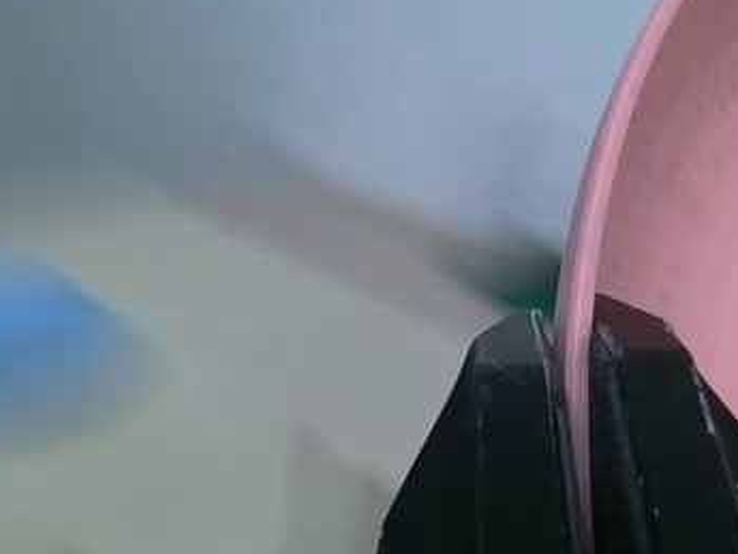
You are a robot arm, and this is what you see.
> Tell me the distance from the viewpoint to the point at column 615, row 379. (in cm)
7.1 cm
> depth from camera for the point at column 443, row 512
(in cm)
6.4 cm
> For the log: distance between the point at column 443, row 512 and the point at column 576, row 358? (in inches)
0.8 in
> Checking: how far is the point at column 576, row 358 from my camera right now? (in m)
0.076 m
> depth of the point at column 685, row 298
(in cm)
11.2 cm
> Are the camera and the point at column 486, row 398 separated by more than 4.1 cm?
yes
